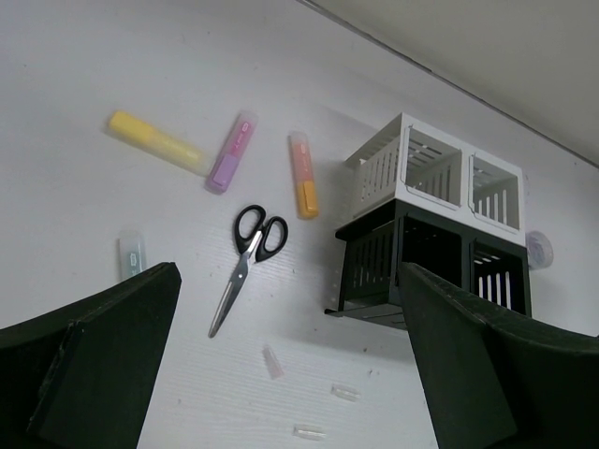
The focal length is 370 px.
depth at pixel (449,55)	25.0 in
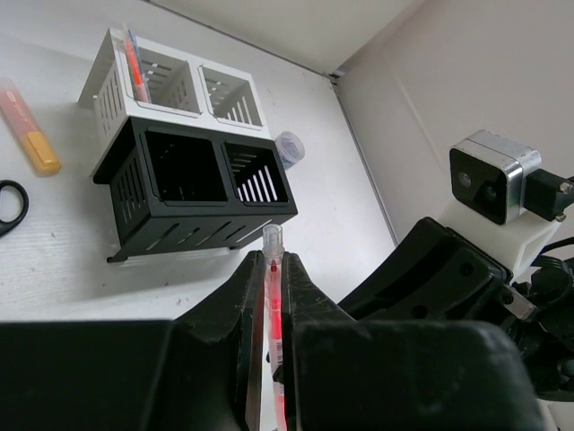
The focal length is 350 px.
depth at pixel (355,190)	31.8 in
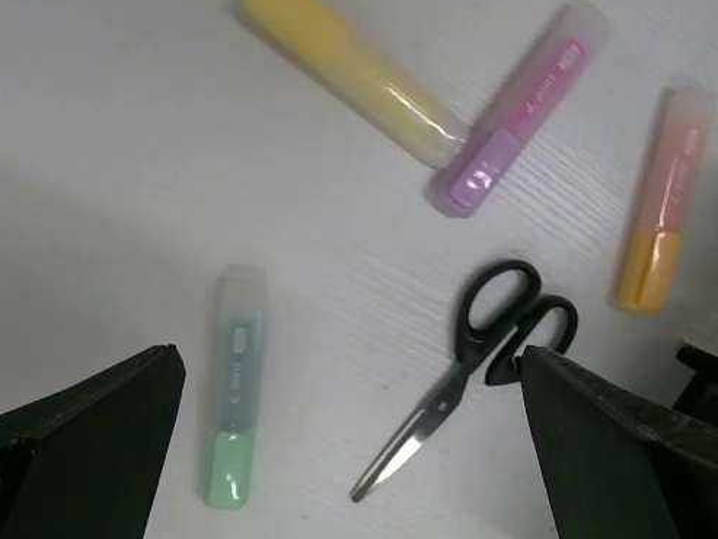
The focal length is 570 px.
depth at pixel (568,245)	11.7 in
